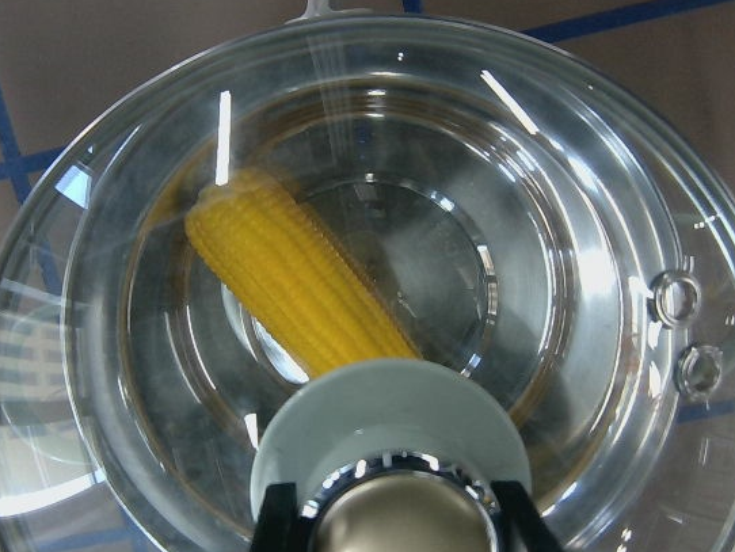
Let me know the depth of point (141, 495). 22.7 centimetres.
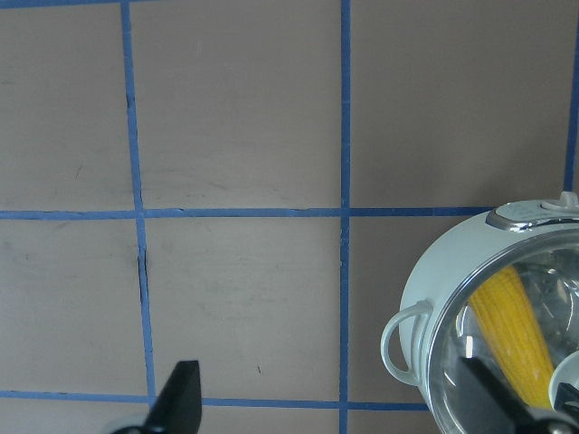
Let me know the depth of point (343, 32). 44.1 centimetres.
